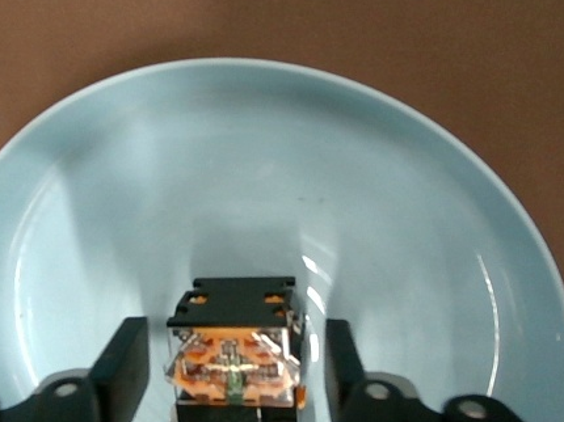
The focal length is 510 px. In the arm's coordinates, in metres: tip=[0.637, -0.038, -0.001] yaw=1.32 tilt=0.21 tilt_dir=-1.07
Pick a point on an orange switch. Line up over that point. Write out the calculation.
Orange switch: pixel (234, 361)
Where the gripper would land: (234, 361)
Gap right in the image: about 0.006 m
Gap up in the image: about 0.019 m
Image right, in the arm's axes = (cos(yaw), sin(yaw)) = (cos(1.32), sin(1.32)) = (0.248, 0.969)
Image up, in the arm's axes = (-sin(yaw), cos(yaw)) = (-0.969, 0.248)
Move = gap right * image right + gap up * image up = 0.006 * (0.248, 0.969) + 0.019 * (-0.969, 0.248) = (-0.017, 0.011) m
Target = tip + move = (0.637, -0.038) + (-0.017, 0.011) = (0.620, -0.027) m
Distance to move = sqrt((-0.017)^2 + 0.011^2) = 0.02025 m
Lined up already (within 0.02 m)? 0.02025 >= 0.02, so no
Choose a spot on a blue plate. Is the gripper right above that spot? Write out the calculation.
Blue plate: pixel (40, 230)
Where the gripper would land: (234, 361)
Gap right in the image: about -0.059 m
Gap up in the image: about 0.045 m
Image right, in the arm's axes = (cos(yaw), sin(yaw)) = (cos(1.32), sin(1.32)) = (0.248, 0.969)
Image up, in the arm's axes = (-sin(yaw), cos(yaw)) = (-0.969, 0.248)
Move = gap right * image right + gap up * image up = -0.059 * (0.248, 0.969) + 0.045 * (-0.969, 0.248) = (-0.058, -0.046) m
Target = tip + move = (0.637, -0.038) + (-0.058, -0.046) = (0.579, -0.084) m
Distance to move = sqrt((-0.058)^2 + (-0.046)^2) = 0.074 m
Lined up (within 0.02 m)? 0.074 >= 0.02, so no
